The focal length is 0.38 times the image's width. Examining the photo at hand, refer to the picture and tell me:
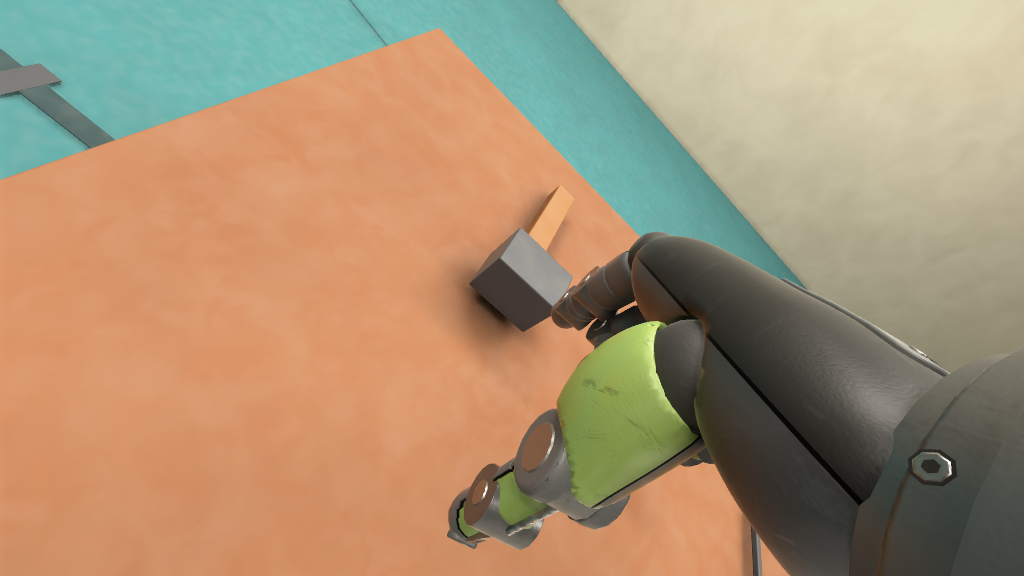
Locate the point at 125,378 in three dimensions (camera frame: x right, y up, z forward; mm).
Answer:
(-225, -53, 238)

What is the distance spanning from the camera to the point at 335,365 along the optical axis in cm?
31.2

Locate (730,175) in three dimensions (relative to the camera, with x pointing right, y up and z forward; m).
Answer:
(2.232, 1.149, 4.174)

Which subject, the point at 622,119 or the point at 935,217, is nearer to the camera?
the point at 622,119

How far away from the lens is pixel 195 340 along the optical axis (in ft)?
0.87

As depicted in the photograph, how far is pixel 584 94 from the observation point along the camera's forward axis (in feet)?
10.50

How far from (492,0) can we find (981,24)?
138.48 inches

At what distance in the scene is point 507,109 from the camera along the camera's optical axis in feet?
2.08

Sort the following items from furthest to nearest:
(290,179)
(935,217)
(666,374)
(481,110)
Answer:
(935,217)
(481,110)
(290,179)
(666,374)

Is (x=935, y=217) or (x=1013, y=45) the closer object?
(x=1013, y=45)

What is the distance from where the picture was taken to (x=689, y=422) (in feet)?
0.27

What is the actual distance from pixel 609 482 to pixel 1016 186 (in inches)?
213.69

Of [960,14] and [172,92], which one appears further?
[960,14]

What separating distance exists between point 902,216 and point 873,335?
527.5cm

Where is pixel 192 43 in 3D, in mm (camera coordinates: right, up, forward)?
(-1054, 807, 1348)

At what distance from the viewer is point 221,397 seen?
261mm

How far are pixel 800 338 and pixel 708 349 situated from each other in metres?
0.01

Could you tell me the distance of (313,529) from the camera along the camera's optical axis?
259mm

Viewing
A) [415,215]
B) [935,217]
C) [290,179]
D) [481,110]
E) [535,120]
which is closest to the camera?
[290,179]

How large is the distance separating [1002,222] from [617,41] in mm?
3762

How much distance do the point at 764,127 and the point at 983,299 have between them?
9.244ft

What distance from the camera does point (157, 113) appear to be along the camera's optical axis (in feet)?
3.88

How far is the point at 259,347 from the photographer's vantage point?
0.29 metres
